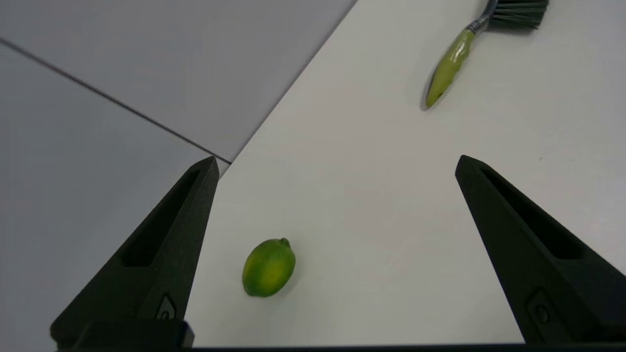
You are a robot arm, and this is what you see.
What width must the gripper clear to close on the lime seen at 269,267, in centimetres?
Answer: about 8.0cm
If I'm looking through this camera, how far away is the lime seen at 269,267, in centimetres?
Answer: about 41.6cm
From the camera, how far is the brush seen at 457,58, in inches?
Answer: about 17.1in
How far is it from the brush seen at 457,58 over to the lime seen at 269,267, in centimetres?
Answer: about 38.3cm
